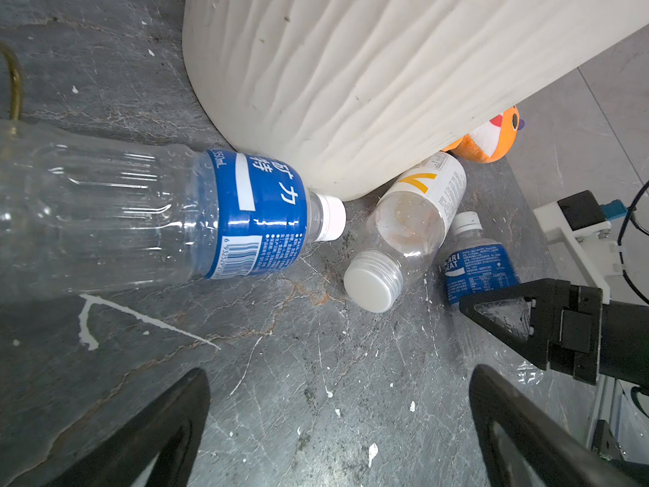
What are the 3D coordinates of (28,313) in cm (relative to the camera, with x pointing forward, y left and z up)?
(12.7, 12.6, -2.8)

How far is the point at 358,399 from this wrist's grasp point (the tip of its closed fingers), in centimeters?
12.3

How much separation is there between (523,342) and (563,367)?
0.097 feet

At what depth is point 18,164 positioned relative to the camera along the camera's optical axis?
9.2 centimetres

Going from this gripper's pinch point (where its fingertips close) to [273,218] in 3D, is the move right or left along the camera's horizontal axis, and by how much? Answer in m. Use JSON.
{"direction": "left", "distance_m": 0.030}

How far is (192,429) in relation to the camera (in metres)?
0.092

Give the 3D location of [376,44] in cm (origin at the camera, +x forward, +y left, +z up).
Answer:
(11.5, -2.3, 8.2)

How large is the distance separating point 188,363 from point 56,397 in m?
0.049

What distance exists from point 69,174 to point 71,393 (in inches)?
3.49

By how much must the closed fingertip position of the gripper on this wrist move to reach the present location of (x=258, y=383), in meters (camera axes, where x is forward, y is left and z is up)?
(0.072, 0.044, -0.030)

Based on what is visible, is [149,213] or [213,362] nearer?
[149,213]

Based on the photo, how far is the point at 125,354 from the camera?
139mm

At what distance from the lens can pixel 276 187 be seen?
0.139m

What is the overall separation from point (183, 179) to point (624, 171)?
0.785m

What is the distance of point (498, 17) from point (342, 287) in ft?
0.587

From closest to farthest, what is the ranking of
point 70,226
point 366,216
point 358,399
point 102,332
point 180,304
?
point 70,226, point 102,332, point 180,304, point 358,399, point 366,216

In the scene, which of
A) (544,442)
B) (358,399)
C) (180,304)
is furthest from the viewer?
(358,399)

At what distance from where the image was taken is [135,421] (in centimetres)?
7.4

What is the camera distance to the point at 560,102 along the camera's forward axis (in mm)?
567

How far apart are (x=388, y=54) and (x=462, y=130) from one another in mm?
77

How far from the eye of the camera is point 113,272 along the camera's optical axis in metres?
0.111

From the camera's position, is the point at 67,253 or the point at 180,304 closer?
the point at 67,253

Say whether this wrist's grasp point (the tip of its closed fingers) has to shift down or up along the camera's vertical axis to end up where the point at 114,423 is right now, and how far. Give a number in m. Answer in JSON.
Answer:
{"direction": "down", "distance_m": 0.028}

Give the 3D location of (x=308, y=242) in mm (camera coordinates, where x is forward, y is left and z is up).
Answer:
(163, 9, 1)

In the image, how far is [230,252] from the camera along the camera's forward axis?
0.423 ft

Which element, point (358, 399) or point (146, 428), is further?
point (358, 399)

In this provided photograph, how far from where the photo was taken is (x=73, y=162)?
0.100 metres
